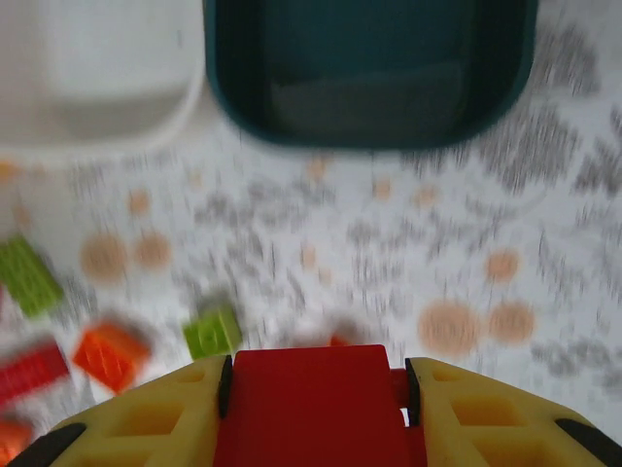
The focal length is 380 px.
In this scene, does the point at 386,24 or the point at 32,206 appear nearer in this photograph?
the point at 386,24

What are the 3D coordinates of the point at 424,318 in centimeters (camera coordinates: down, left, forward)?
(5.8, -7.5, 25.7)

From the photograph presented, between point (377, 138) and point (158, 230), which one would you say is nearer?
point (377, 138)

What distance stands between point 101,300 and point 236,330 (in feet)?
0.376

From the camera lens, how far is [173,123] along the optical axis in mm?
208

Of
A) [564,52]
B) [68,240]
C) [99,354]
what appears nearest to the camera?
[564,52]

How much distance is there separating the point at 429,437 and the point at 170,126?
0.196m

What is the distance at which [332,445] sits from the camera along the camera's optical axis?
0.243 ft

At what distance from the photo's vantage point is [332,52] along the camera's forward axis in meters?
0.253

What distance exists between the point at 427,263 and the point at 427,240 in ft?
0.049

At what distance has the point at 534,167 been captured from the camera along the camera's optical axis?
9.49 inches

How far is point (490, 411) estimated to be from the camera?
71 millimetres

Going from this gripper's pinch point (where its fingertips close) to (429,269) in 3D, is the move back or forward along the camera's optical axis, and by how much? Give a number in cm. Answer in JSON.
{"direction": "forward", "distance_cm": 16.2}

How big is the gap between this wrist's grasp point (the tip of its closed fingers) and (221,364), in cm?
2.4

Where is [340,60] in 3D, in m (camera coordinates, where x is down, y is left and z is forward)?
(-0.115, -0.018, 0.253)

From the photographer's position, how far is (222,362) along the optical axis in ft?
0.284

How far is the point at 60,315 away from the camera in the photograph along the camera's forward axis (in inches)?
11.84

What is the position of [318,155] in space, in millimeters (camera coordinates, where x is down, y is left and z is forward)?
(-54, -3, 262)

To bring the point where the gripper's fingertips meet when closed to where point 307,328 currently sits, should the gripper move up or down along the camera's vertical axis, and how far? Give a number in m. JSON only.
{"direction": "down", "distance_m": 0.032}

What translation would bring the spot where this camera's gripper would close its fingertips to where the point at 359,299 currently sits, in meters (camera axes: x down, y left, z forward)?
(0.010, -0.030, 0.170)

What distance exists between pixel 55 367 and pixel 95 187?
144 millimetres

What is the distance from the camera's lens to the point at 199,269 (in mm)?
280

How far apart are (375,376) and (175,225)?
0.230 m

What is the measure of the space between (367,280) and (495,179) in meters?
0.106

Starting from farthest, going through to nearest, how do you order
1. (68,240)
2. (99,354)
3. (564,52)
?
(68,240) > (99,354) > (564,52)

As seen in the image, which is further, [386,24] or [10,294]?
[10,294]

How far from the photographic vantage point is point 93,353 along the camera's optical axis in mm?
274
